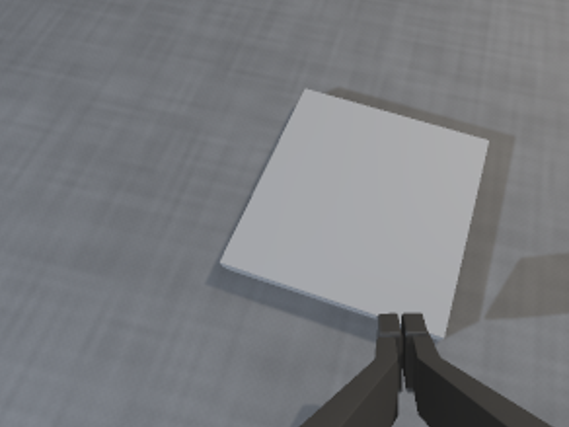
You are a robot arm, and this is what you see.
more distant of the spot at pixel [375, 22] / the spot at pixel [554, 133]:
The spot at pixel [375, 22].
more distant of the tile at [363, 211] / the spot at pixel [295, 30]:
The spot at pixel [295, 30].
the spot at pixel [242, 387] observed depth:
0.172 m.
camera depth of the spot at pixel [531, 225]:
0.176 m.
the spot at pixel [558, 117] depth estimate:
0.195 m.
